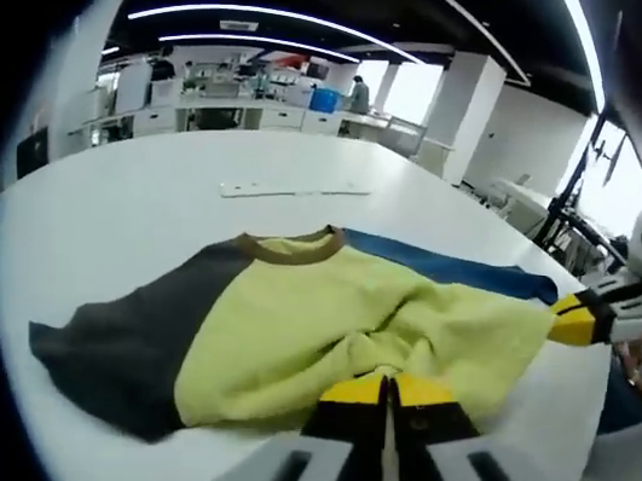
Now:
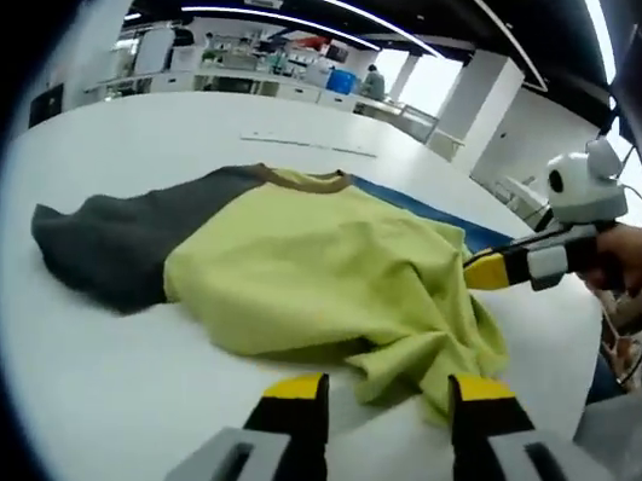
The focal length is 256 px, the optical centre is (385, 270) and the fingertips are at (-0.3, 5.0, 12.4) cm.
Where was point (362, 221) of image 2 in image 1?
[361, 295]
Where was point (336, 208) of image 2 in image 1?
[332, 281]
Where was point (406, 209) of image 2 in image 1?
[407, 265]
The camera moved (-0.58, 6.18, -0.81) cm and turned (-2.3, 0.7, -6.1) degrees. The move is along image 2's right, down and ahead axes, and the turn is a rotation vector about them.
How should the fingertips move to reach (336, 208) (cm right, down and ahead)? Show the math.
Match in image 1: (332, 281)
Lens distortion: small
Corrected for the turn = (332, 281) rotated by (2.3, -0.7, 6.1) degrees = (328, 265)
Shift in y = 265 − 208 = 57 px
Pixels from centre = 265 − 270 = -5 px
Depth = (focal length × move down − pixels from centre × move ahead) / shift = (256 × 6.18 − (-5) × (-0.81)) / 57 = (1582.08 − 4.05) / 57 = 1578.03 / 57 = 27.7 cm
Right of the camera ≈ -5.5 cm
Down from the camera ≈ -6.9 cm
Offset = (right, down, depth) − fingertips = (-5.5, -6.9, 27.7) − (-0.3, 5.0, 12.4) = (-5.2, -11.9, 15.3) cm
Between the fingers? no
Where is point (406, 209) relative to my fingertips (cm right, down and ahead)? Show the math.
Match in image 1: (407, 265)
Lens distortion: small
Corrected for the turn = (407, 265) rotated by (2.3, -0.7, 6.1) degrees = (405, 257)
Shift in y = 257 − 209 = 48 px
Pixels from centre = 257 − 270 = -13 px
Depth = (focal length × move down − pixels from centre × move ahead) / shift = (256 × 6.18 − (-13) × (-0.81)) / 48 = (1582.08 − 10.53) / 48 = 1571.55 / 48 = 32.7 cm
Right of the camera = (x − centre x) × depth / focal length = (406 − 385) × 32.7 / 256 = 2.7 cm
Down from the camera = (y − centre y) × depth / focal length = (209 − 270) × 32.7 / 256 = -7.8 cm
Offset = (right, down, depth) − fingertips = (2.7, -7.8, 32.7) − (-0.3, 5.0, 12.4) = (3.0, -12.8, 20.3) cm
Between the fingers? no
